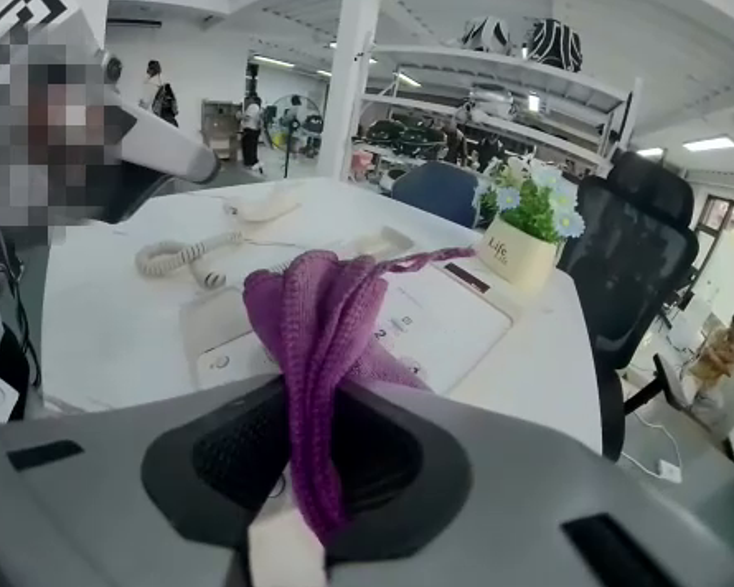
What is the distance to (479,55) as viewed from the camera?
46.41 inches

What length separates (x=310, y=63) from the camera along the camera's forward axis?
332.0 cm

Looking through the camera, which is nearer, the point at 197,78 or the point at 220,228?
the point at 220,228

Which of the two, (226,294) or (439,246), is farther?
(439,246)

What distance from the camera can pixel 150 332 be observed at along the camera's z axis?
0.155 m

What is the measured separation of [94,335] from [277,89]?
534.2 centimetres

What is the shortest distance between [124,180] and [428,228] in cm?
49.9

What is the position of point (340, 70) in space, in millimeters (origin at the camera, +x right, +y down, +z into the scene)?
(-139, -1867, 1593)

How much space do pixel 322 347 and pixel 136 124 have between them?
15.2cm

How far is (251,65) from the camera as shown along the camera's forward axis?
10.071 feet

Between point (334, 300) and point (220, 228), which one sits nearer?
point (334, 300)

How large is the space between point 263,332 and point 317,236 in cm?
27.2

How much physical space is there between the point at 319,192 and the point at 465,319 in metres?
0.497

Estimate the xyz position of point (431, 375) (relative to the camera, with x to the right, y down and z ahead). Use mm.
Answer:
(36, 45, 140)

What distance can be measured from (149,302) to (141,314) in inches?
0.65

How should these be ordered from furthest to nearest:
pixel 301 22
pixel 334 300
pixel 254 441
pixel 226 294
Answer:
pixel 301 22, pixel 226 294, pixel 334 300, pixel 254 441

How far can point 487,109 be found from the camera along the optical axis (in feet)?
4.418

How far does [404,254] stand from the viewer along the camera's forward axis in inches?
8.69

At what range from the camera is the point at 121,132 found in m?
0.074

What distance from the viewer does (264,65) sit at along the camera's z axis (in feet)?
10.297

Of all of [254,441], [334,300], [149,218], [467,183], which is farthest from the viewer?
[467,183]

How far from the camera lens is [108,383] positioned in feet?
0.365

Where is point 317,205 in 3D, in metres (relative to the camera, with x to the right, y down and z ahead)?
(-0.098, -0.179, 0.477)
